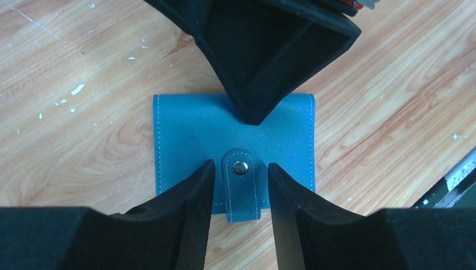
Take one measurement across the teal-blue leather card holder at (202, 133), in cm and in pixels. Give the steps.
Physical span ~ 9.9 cm
Opposite edges: (154, 158), (313, 157)
Span in the image = sqrt((313 - 154)**2 + (158 - 157)**2) = 159 px
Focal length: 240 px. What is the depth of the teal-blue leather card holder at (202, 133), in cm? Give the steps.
Distance = focal length * physical span / span in the image = 240 * 9.9 / 159 = 14.9 cm
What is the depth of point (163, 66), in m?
0.16
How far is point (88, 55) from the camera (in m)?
0.15
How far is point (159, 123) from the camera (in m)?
0.14
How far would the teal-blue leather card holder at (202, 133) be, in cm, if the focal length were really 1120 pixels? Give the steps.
Distance = focal length * physical span / span in the image = 1120 * 9.9 / 159 = 69.7 cm
